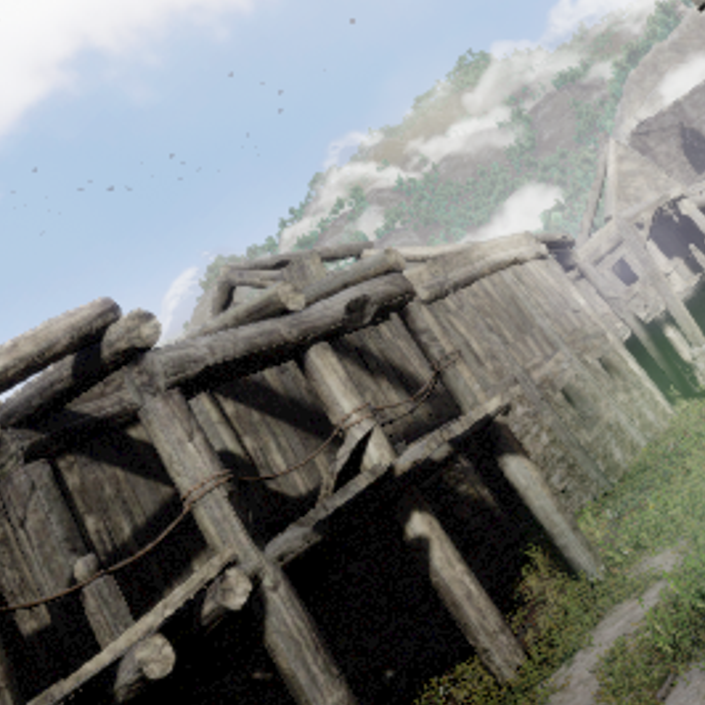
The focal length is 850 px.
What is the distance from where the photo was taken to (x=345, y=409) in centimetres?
1061

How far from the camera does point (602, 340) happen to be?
68.1 feet

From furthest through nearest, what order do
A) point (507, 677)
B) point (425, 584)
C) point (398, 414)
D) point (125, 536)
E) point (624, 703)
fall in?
point (398, 414) → point (425, 584) → point (125, 536) → point (507, 677) → point (624, 703)

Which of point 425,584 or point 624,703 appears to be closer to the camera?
point 624,703

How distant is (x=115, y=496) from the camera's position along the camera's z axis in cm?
1097

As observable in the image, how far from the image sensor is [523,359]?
17971 mm

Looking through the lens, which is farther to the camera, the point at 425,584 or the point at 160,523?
the point at 425,584

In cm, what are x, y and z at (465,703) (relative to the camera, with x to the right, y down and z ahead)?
(131, 362, 994)

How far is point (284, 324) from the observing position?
10.6 meters

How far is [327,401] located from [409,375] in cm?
485

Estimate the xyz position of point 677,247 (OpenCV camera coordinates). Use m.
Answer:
(11.35, -3.58, 28.12)

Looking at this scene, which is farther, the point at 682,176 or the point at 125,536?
the point at 682,176

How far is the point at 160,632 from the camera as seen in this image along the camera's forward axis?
321 inches

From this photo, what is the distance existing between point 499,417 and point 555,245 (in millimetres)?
11190

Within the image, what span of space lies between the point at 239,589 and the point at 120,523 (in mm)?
3036

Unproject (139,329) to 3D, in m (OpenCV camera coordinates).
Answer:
(-2.09, -0.33, 9.37)

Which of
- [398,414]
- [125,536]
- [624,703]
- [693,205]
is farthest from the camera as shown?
[693,205]

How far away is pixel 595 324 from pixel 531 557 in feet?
29.1

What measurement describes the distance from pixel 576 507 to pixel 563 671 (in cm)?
767

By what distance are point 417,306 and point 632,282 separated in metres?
19.6

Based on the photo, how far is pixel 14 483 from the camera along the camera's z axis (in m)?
10.4

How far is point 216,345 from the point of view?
981 centimetres

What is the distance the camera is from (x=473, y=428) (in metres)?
11.7
